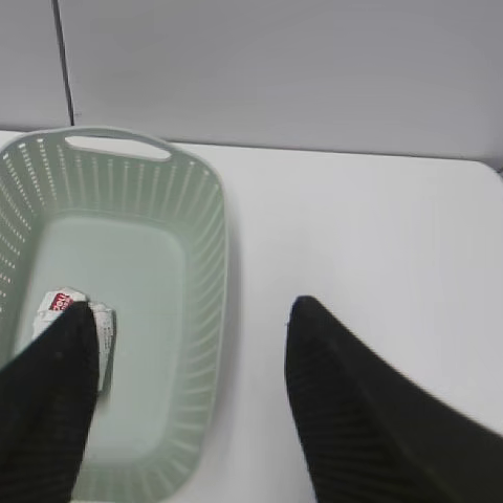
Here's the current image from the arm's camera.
> Quick one: lateral offset from the jaws to the basket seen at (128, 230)?
Left 47 millimetres.
> How far past the fingertips, in the pointing direction, is the basket?
255 millimetres.
